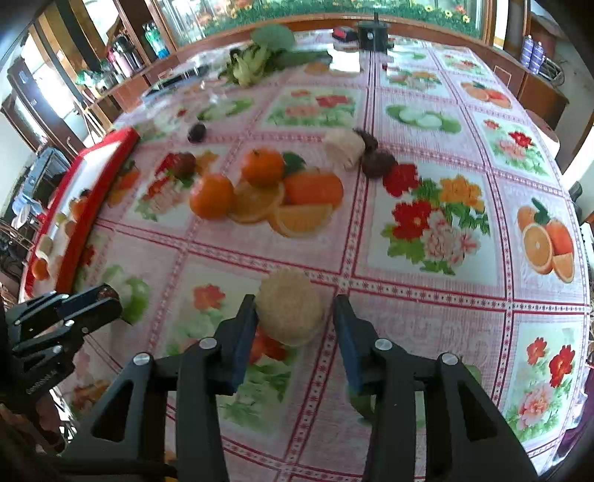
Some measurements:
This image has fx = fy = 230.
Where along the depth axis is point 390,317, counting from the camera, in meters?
0.119 meters
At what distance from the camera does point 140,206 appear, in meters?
0.201 meters
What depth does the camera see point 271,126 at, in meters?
0.211 meters
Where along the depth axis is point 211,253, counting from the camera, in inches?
6.2 inches
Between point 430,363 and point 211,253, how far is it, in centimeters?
15.0 centimeters
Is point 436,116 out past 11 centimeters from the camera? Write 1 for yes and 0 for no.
1
